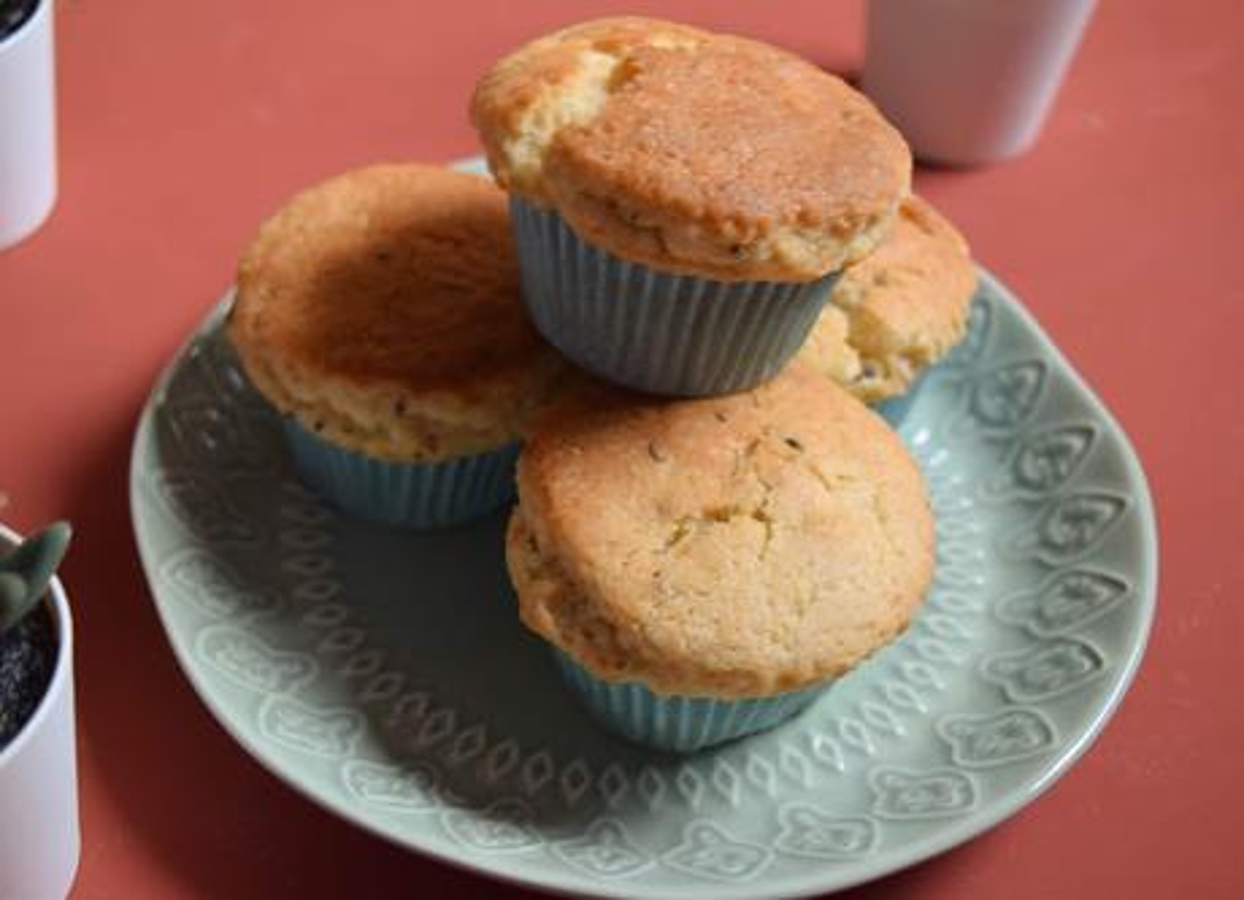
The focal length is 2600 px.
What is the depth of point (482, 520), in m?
0.508
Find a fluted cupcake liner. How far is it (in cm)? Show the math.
Pixel: (658, 314)
Edge pixels: (523, 277), (793, 352)
Size in the image = √((793 - 523)² + (352 - 277)²) = 280 px
Physical size ≈ 5.0 cm
Distance = focal length · physical size / size in the image = 2600 · 5.0 / 280 = 46.4 cm
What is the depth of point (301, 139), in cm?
59.7
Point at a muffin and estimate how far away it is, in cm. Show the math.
Pixel: (682, 198)
Edge pixels: (477, 128), (861, 258)
Size in the image = √((861 - 477)² + (258 - 128)²) = 405 px
Physical size ≈ 7.0 cm
Distance = focal length · physical size / size in the image = 2600 · 7.0 / 405 = 44.9 cm
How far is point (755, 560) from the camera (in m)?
0.447
